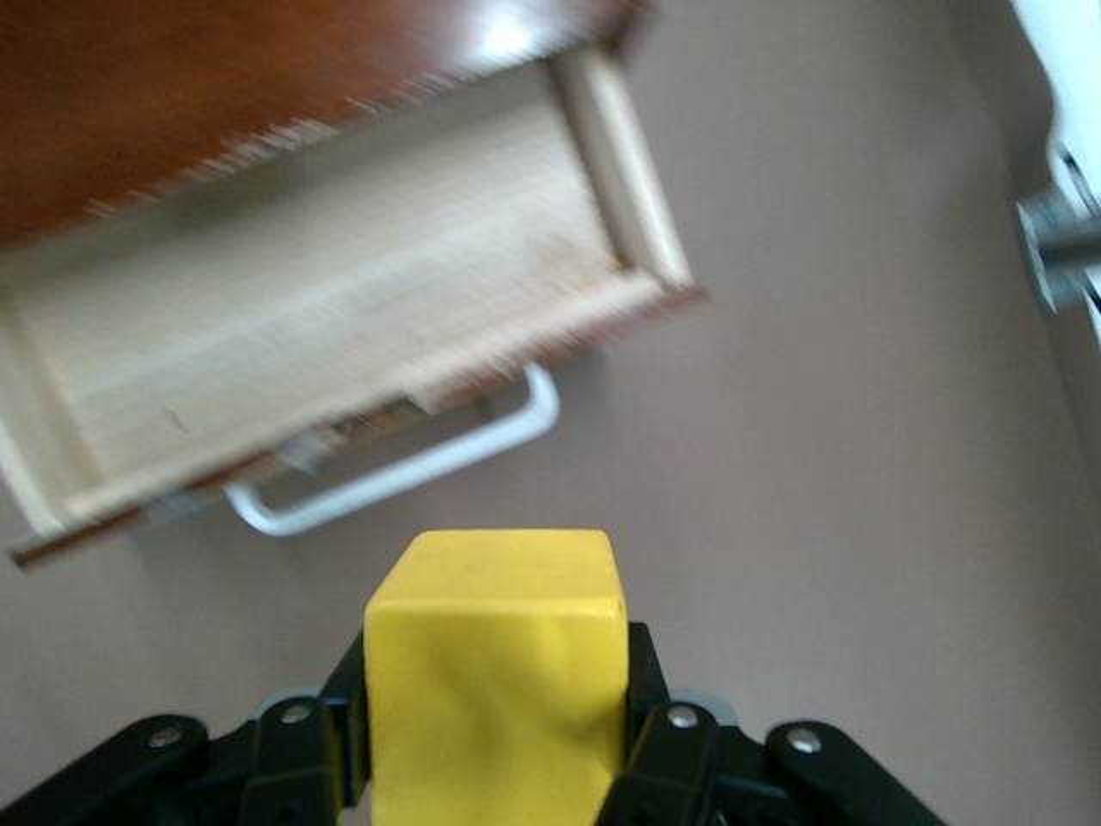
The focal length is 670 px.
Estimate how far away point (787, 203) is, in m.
0.505
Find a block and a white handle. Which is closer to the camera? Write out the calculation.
Block: pixel (494, 641), depth ≈ 12.7 cm
White handle: pixel (537, 417), depth ≈ 34.3 cm
Comparison: 12.7 < 34.3
Closer to the camera: block
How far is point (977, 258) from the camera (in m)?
0.529
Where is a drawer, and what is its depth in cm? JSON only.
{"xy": [338, 288], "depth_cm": 35.1}
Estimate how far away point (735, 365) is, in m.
0.510
